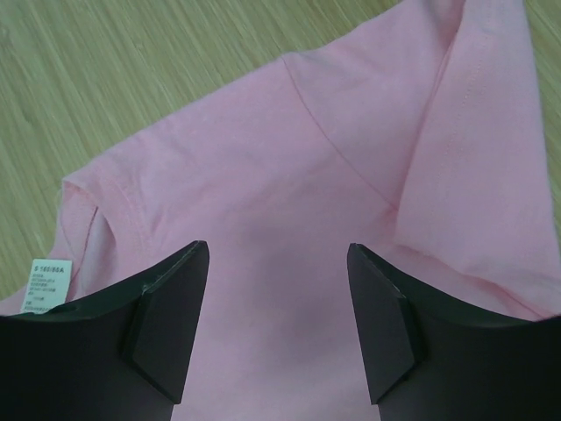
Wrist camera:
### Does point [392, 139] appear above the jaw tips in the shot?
yes

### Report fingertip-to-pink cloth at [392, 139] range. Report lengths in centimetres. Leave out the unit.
9.7

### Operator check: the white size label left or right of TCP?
left

